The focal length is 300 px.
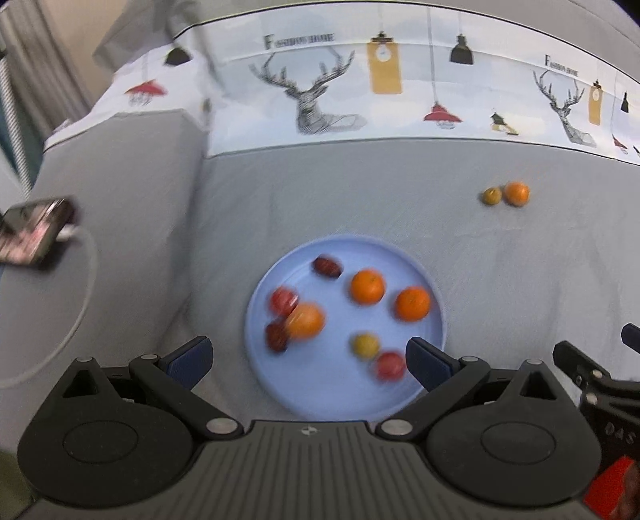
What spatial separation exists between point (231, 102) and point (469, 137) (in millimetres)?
453

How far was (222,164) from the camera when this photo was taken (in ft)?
1.48

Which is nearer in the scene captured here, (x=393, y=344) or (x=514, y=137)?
(x=393, y=344)

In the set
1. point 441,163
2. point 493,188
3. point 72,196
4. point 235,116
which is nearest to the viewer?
point 72,196

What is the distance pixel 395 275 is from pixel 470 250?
113mm

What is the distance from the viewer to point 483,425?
0.167 ft

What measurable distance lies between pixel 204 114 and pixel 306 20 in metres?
0.26

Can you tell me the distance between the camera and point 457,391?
69mm

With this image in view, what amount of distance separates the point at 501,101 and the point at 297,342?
2.047 feet

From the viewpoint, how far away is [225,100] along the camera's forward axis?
49.4 cm

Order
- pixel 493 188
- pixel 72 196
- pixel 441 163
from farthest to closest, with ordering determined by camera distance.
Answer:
pixel 441 163 > pixel 493 188 > pixel 72 196

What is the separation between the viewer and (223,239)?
37.5cm

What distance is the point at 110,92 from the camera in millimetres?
332

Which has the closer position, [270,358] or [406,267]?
[270,358]

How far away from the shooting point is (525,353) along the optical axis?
260 millimetres

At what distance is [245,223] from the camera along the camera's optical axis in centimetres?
38.6

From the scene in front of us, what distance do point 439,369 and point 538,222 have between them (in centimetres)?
38.9

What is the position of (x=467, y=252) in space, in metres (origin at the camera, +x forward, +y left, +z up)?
(0.335, -0.193, 0.020)

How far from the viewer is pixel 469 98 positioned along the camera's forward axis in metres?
0.47

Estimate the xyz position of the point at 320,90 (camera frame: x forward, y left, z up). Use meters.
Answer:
(0.485, -0.016, 0.331)

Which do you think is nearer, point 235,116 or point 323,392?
point 323,392

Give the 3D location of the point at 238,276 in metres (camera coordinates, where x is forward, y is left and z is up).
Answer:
(0.346, 0.088, -0.010)

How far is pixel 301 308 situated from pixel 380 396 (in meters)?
0.12
